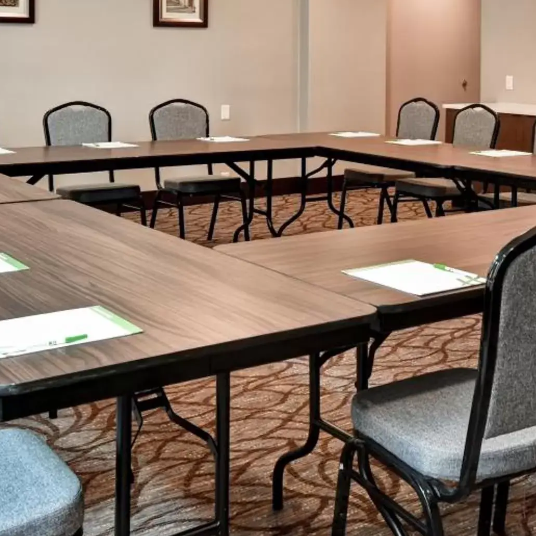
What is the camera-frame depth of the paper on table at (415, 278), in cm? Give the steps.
Edges: (353, 268), (476, 287)
Physical span parallel to the image plane ≈ 30.3 cm
Apparent span = √((476 - 353)² + (287 - 268)²) = 124 px
Focal length ≈ 940 px
Distance = focal length · physical span / apparent span = 940 · 30.3 / 124 = 229.7 cm
